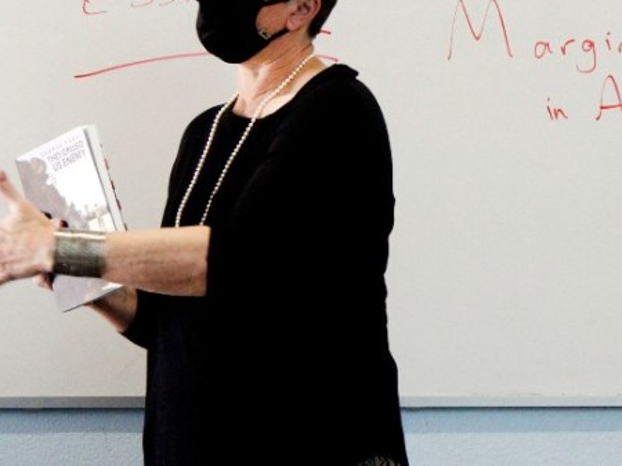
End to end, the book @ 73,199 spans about 20 cm.
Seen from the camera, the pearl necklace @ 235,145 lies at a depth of 208 cm.
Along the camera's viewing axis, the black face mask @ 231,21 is 209 cm out.
